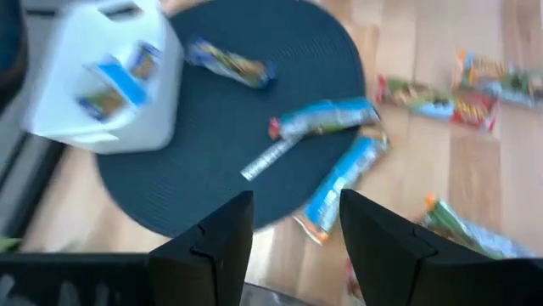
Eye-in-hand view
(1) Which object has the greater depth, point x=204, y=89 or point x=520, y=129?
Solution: point x=204, y=89
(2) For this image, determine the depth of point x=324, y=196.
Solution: roughly 283 mm
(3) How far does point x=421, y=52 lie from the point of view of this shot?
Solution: roughly 340 mm
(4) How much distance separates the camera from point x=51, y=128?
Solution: roughly 323 mm
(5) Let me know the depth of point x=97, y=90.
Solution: roughly 378 mm
